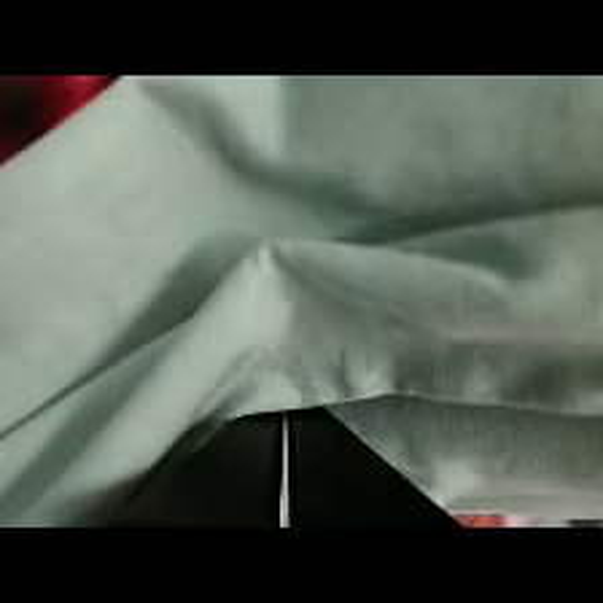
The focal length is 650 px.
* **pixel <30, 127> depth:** 0.114 m.
